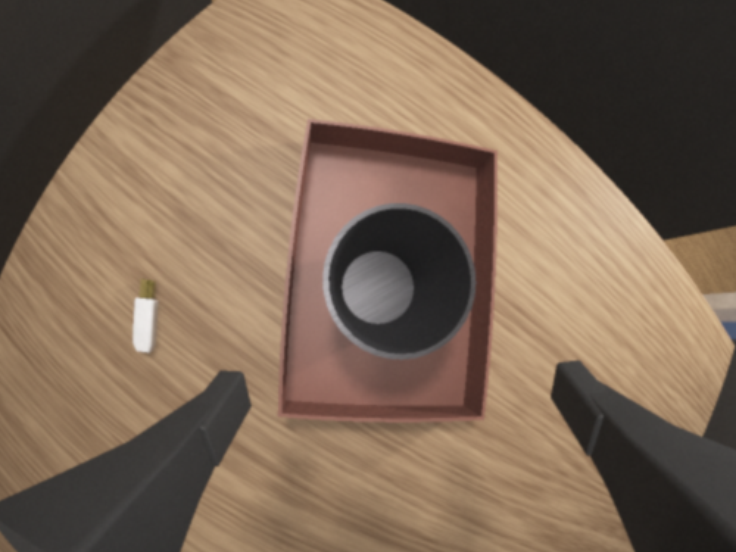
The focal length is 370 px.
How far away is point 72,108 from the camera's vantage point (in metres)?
0.387

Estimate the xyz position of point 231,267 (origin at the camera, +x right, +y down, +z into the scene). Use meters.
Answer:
(-0.106, -0.007, 0.272)

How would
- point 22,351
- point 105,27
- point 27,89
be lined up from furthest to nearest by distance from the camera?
point 105,27 → point 27,89 → point 22,351

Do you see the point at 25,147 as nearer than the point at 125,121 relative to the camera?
No

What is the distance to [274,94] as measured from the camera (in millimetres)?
288

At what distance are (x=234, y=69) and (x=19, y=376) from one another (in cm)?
35.4

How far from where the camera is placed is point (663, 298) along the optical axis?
33.2cm

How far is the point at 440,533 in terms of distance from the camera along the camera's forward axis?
276mm

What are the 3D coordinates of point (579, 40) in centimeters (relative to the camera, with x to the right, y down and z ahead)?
(33.0, -38.2, 43.6)

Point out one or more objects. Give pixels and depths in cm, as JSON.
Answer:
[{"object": "cup", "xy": [399, 281], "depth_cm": 28.2}, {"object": "tray", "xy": [328, 202], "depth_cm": 28.4}, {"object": "plug", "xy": [146, 317], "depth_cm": 24.7}]

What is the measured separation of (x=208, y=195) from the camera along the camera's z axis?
27.4cm

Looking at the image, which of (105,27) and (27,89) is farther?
(105,27)

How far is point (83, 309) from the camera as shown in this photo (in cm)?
25.0

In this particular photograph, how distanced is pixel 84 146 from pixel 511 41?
0.657m

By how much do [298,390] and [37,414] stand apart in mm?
267

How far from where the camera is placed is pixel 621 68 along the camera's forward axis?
1.385 feet

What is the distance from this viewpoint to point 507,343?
29.8cm

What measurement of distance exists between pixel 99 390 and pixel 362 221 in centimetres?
26.4
